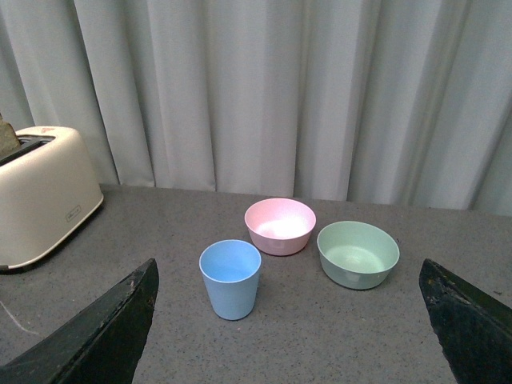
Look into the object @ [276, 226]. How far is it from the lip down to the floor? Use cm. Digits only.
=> 4.4
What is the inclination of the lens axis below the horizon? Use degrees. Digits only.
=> 30
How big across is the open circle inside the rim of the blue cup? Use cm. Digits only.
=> 7.2
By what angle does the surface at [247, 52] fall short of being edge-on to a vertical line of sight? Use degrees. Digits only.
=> 1
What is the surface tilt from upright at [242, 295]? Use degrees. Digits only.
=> 8
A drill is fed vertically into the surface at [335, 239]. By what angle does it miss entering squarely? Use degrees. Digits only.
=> 68
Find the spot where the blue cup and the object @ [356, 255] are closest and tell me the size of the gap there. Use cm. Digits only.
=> 9.6
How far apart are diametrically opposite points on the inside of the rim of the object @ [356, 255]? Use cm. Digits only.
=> 11.1
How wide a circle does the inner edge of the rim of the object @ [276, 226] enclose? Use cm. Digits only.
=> 11.4
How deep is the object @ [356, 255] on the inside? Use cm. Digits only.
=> 4.3
